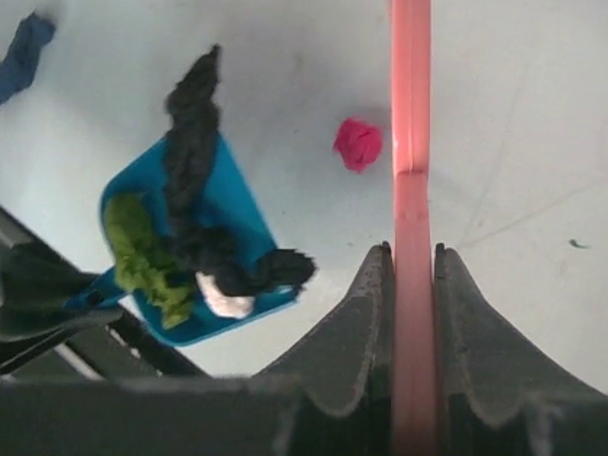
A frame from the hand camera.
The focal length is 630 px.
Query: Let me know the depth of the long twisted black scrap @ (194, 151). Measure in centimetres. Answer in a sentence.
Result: The image puts the long twisted black scrap @ (194, 151) at a depth of 37.2cm.
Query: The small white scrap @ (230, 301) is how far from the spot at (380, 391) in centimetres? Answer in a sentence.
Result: The real-world distance between the spot at (380, 391) and the small white scrap @ (230, 301) is approximately 31.2cm.
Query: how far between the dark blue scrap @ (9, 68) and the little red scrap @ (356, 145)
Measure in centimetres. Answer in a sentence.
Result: The estimated distance from the little red scrap @ (356, 145) to the dark blue scrap @ (9, 68) is 35.2cm.
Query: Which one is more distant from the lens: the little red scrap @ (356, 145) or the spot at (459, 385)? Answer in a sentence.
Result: In terms of distance to the camera, between the little red scrap @ (356, 145) and the spot at (459, 385) the larger belongs to the little red scrap @ (356, 145).
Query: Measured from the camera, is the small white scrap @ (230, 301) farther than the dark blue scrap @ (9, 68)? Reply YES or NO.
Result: NO
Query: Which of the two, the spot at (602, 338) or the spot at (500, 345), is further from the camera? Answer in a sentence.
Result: Of the two, the spot at (602, 338) and the spot at (500, 345), the farther is the spot at (602, 338).
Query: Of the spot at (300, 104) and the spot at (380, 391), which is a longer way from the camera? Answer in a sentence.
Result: Of the spot at (300, 104) and the spot at (380, 391), the one farther from the camera is the spot at (300, 104).
